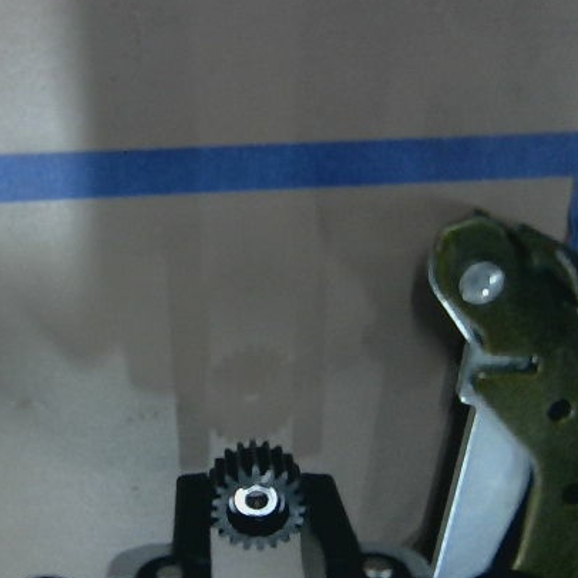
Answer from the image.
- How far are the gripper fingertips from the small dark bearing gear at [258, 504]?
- 1.7 cm
